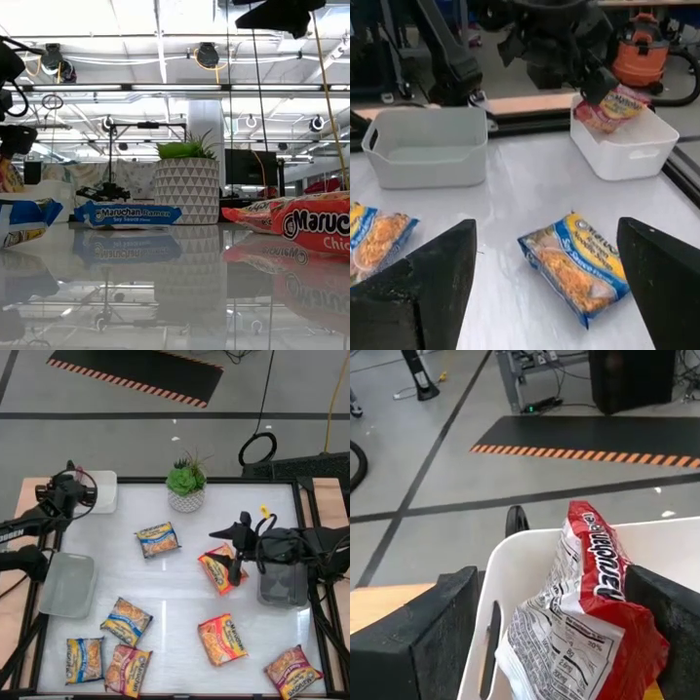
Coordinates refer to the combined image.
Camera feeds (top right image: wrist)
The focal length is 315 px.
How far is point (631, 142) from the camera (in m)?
0.629
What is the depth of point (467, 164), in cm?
49.9
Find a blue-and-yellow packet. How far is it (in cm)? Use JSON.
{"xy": [577, 265], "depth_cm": 37.7}
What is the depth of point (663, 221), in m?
0.481
